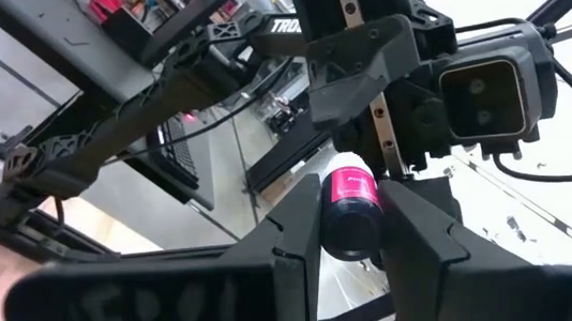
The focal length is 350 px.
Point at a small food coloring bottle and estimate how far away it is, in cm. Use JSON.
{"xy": [349, 190], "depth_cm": 9.9}
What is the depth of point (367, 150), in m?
0.217
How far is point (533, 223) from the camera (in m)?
3.253
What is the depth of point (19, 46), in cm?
250.0
